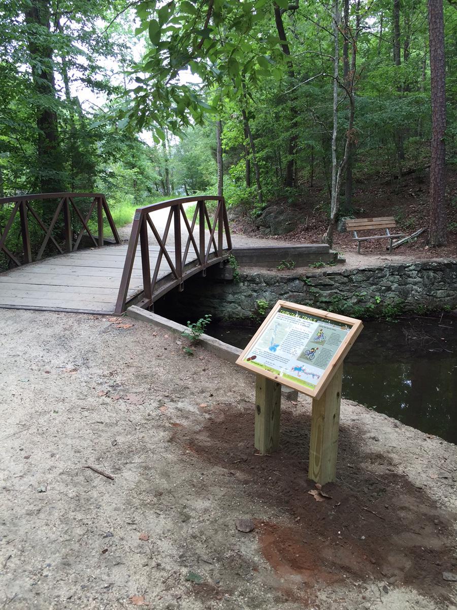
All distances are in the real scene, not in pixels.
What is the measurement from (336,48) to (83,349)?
30.2ft

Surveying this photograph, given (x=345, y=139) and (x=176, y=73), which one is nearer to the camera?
(x=176, y=73)

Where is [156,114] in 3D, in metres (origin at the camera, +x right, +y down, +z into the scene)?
(-0.47, -1.25, 2.66)

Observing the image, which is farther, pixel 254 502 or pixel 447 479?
pixel 447 479

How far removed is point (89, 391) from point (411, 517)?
2561 millimetres

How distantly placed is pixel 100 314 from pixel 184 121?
303 cm

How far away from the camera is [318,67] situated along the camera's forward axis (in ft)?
38.9

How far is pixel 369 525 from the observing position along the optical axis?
2.28 meters

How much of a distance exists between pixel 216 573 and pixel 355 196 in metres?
13.6

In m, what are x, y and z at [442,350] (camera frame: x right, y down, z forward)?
(3.83, 0.82, 7.29)

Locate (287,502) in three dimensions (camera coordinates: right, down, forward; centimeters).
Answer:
(34, 116, 238)

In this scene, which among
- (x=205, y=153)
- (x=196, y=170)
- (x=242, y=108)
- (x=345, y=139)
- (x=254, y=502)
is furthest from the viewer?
(x=196, y=170)

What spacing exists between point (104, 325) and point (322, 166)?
36.8 feet

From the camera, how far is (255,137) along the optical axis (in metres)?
14.9

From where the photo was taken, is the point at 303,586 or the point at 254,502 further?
the point at 254,502

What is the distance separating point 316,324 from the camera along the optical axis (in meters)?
2.50

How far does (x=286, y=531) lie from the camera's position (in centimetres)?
216

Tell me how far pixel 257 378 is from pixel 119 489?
1070 mm

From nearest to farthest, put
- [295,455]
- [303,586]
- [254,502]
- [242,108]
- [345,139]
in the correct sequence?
[303,586] < [254,502] < [295,455] < [242,108] < [345,139]

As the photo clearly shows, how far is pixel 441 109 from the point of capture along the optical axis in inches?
372

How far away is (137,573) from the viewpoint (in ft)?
5.97

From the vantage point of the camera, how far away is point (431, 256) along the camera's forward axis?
959 cm

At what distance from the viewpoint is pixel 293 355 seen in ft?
7.99
